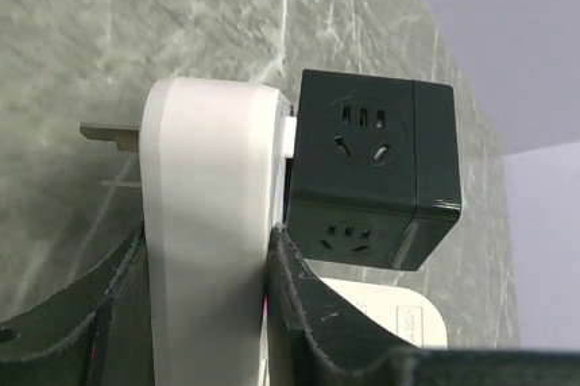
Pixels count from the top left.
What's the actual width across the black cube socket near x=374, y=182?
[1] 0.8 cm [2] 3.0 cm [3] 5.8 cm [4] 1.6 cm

3

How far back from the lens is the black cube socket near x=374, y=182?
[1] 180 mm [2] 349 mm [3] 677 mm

1

